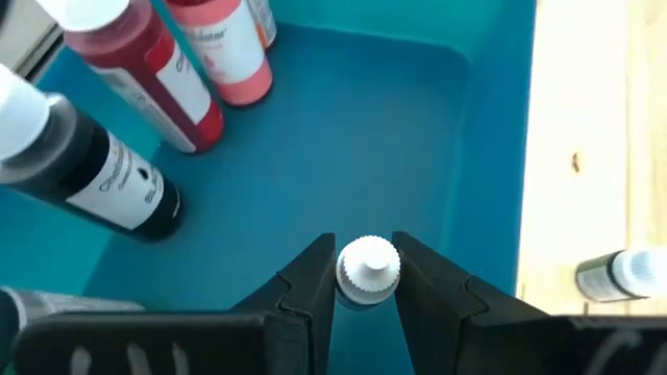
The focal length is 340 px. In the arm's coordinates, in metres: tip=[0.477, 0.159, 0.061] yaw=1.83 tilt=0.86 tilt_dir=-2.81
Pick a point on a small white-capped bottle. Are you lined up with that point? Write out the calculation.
Small white-capped bottle: at (367, 268)
Where the gripper would land, going straight down: (367, 249)
Offset right in the picture ≈ 0.000 m
Offset up in the picture ≈ -0.012 m
Picture right, in the arm's axes = (cos(yaw), sin(yaw)) = (cos(1.83), sin(1.83)) = (-0.256, 0.967)
Picture up, in the arm's axes = (-sin(yaw), cos(yaw)) = (-0.967, -0.256)
Move = offset right * picture right + offset up * picture up = 0.000 * (-0.256, 0.967) + (-0.012) * (-0.967, -0.256) = (0.012, 0.003) m
Goal = tip + move = (0.477, 0.159) + (0.012, 0.003) = (0.489, 0.162) m
Length of the move = sqrt(0.012^2 + 0.003^2) = 0.012 m
Lined up (within 0.02 m)? 0.012 < 0.02, so yes
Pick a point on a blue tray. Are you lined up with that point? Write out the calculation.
Blue tray: at (418, 135)
Where the gripper would land, going straight down: (367, 249)
Offset right in the picture ≈ 0.032 m
Offset up in the picture ≈ 0.081 m
Picture right, in the arm's axes = (cos(yaw), sin(yaw)) = (cos(1.83), sin(1.83)) = (-0.256, 0.967)
Picture up, in the arm's axes = (-sin(yaw), cos(yaw)) = (-0.967, -0.256)
Move = offset right * picture right + offset up * picture up = 0.032 * (-0.256, 0.967) + 0.081 * (-0.967, -0.256) = (-0.087, 0.010) m
Goal = tip + move = (0.477, 0.159) + (-0.087, 0.010) = (0.390, 0.169) m
Length of the move = sqrt((-0.087)^2 + 0.010^2) = 0.088 m
Lined up (within 0.02 m)? 0.088 >= 0.02, so no
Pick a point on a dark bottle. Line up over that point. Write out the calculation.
Dark bottle: at (99, 171)
Where the gripper would land, going straight down: (367, 249)
Offset right in the picture ≈ -0.096 m
Offset up in the picture ≈ 0.029 m
Picture right, in the arm's axes = (cos(yaw), sin(yaw)) = (cos(1.83), sin(1.83)) = (-0.256, 0.967)
Picture up, in the arm's axes = (-sin(yaw), cos(yaw)) = (-0.967, -0.256)
Move = offset right * picture right + offset up * picture up = -0.096 * (-0.256, 0.967) + 0.029 * (-0.967, -0.256) = (-0.003, -0.100) m
Goal = tip + move = (0.477, 0.159) + (-0.003, -0.100) = (0.474, 0.059) m
Length of the move = sqrt((-0.003)^2 + (-0.100)^2) = 0.100 m
Lined up before the move (within 0.02 m)? 0.100 >= 0.02, so no
